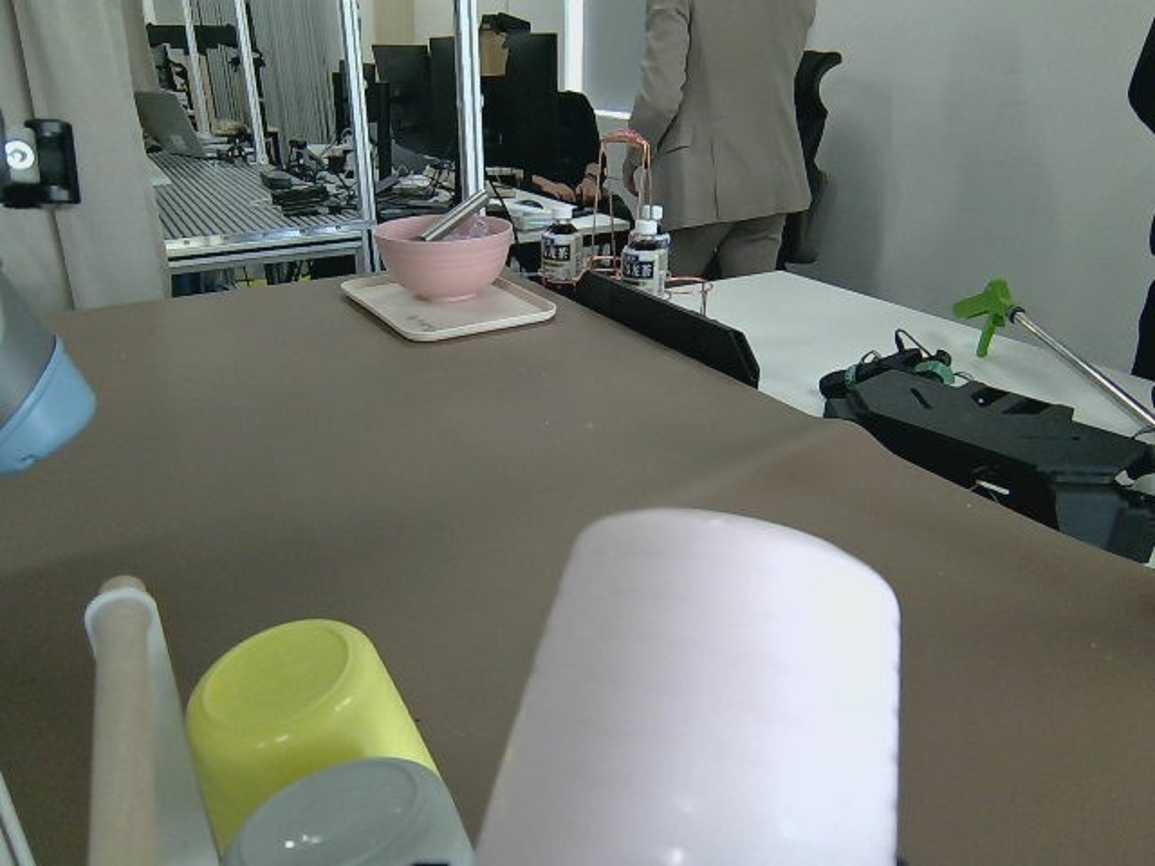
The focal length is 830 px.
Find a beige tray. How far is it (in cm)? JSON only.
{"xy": [515, 313], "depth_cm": 112.9}
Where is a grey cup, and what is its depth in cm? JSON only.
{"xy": [352, 821], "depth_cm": 20.2}
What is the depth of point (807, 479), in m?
0.706
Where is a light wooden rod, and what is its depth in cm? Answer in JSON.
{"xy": [127, 740], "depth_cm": 21.2}
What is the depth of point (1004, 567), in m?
0.585
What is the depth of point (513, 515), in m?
0.654
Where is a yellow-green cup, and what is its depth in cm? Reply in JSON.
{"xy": [298, 713], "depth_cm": 23.7}
